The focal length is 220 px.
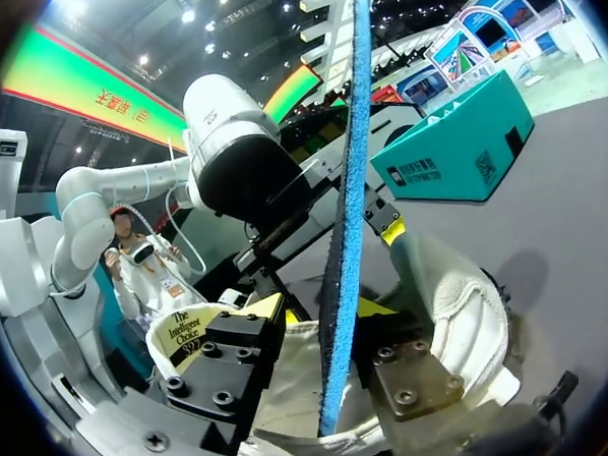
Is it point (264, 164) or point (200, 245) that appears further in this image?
point (200, 245)

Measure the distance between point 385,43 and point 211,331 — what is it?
30.844 feet

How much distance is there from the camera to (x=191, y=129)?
8.58 inches

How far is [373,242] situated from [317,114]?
7.726 ft

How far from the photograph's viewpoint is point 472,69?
3.510 m

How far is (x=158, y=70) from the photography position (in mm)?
3471

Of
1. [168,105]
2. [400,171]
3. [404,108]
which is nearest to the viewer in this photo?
[400,171]

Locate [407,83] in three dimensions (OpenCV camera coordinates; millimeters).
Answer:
(3589, -5047, 5705)

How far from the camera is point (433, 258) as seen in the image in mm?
85

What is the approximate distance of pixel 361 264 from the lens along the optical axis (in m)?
0.406

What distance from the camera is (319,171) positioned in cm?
16.4

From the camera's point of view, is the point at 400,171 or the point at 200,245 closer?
the point at 400,171

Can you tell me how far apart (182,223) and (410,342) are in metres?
2.946

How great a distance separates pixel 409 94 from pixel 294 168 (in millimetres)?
8125

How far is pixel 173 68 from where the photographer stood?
3708 mm

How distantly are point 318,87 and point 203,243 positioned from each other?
6535 millimetres

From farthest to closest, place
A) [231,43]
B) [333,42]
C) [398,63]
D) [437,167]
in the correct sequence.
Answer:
[398,63]
[333,42]
[231,43]
[437,167]

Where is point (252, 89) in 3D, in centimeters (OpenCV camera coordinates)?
(-173.4, -447.0, 582.4)

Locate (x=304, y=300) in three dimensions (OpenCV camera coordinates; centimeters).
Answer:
(0.0, 15.4, 43.9)

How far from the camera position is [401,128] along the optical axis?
7.858 ft

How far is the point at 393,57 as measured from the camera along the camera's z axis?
5.786 m

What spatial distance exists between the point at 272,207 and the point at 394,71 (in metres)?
8.858

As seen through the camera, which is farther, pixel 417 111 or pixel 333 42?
pixel 333 42
